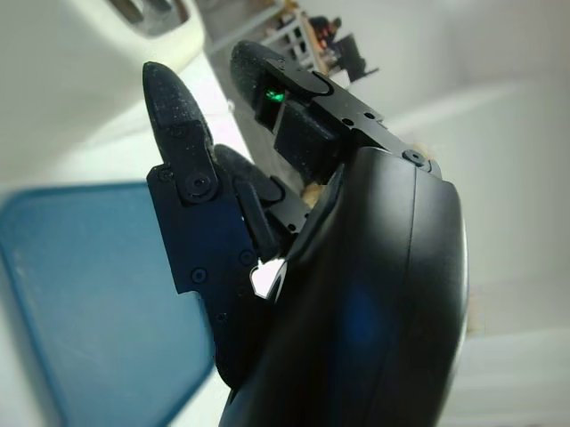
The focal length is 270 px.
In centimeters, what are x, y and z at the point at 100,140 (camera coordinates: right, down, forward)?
(-18.2, -7.2, 27.7)

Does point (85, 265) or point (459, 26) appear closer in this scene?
point (85, 265)

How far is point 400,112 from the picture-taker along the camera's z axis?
3.257 meters

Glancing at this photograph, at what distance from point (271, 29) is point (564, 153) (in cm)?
315.8

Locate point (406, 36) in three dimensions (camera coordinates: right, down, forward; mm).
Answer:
(1553, -2051, 3143)

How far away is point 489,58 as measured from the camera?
277.3 centimetres

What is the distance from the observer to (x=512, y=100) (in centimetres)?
269.3

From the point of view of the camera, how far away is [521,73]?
262.4cm

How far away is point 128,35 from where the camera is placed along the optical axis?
0.390 feet

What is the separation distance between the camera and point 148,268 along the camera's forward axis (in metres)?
0.290

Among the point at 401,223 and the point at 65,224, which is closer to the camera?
the point at 401,223

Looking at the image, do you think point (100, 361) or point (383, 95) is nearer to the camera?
point (100, 361)

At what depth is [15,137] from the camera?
16.4 cm

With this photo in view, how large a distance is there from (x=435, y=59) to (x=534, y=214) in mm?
1991

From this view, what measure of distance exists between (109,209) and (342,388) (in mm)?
284

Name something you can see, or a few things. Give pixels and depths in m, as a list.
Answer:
- tray (81,268): 0.230 m

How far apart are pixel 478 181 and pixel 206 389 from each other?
11.412 ft

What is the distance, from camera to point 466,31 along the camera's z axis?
2.846 metres
